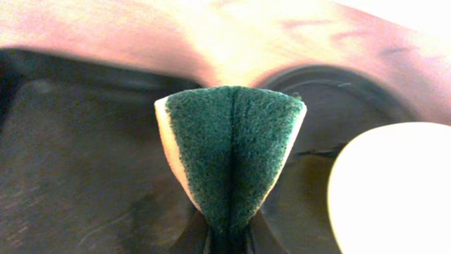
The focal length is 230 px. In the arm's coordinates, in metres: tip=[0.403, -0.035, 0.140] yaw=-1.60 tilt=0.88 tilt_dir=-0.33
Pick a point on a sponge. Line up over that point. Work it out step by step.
Sponge: pixel (229, 126)
Spot straight below the gripper: (176, 212)
Gap right in the image ≈ -0.006 m, after correcting for the viewing angle (in raw pixels, the point is right of the landing spot)
Gap up in the image ≈ 0.028 m
Image right, in the arm's axes = (cos(yaw), sin(yaw)) = (cos(-1.60), sin(-1.60)) = (-0.029, -1.000)
Image up, in the arm's axes = (-sin(yaw), cos(yaw)) = (1.000, -0.029)
Move = gap right × image right + gap up × image up = -0.006 × (-0.029, -1.000) + 0.028 × (1.000, -0.029) = (0.028, 0.005) m
New position = tip + move = (0.403, -0.035) + (0.028, 0.005) = (0.431, -0.030) m
Length of the move = √(0.028² + 0.005²) = 0.028 m
Lined up already (within 0.02 m)? 0.028 ≥ 0.02, so no
